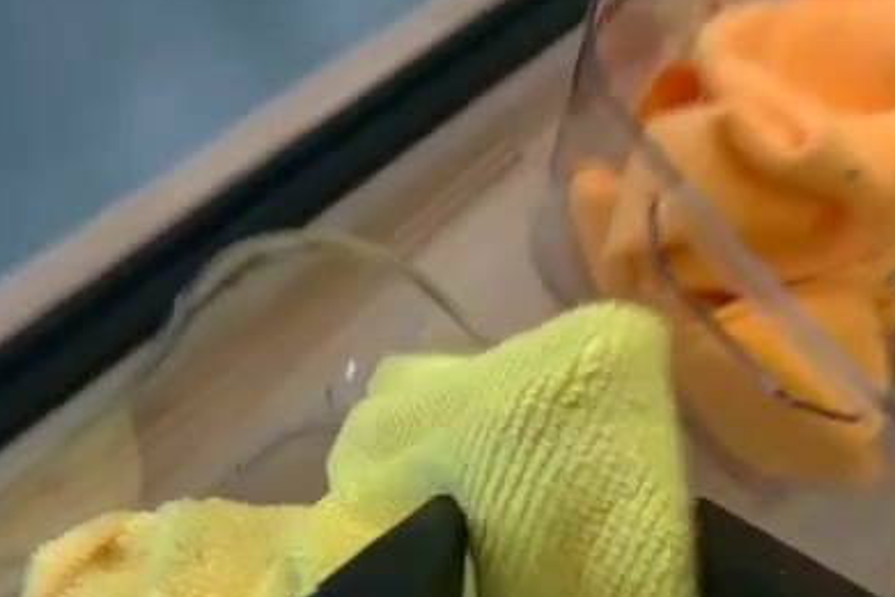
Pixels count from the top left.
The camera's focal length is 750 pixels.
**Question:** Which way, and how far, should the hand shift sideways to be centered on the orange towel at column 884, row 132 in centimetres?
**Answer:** About 9.5 centimetres right, I think.

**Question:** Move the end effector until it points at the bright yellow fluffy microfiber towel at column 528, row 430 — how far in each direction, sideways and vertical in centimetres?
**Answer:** Roughly 0.8 centimetres left and 2.0 centimetres up.

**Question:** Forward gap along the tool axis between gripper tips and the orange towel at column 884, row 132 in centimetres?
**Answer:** About 12.6 centimetres along the axis.

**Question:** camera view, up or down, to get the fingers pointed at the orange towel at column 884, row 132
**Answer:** Move the hand up.

